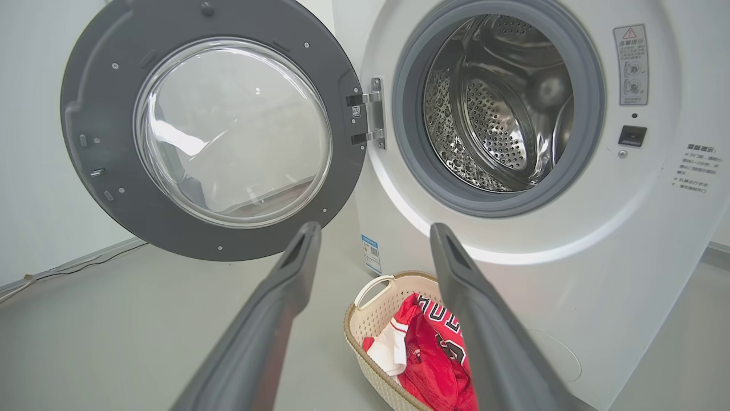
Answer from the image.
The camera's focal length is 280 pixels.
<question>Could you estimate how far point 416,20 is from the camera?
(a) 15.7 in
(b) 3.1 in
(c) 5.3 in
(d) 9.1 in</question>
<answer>a</answer>
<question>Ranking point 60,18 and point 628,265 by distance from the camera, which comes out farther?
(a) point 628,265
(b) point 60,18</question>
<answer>b</answer>
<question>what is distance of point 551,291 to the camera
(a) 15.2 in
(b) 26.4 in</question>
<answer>a</answer>
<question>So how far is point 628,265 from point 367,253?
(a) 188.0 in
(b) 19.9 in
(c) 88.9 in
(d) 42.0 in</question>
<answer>b</answer>
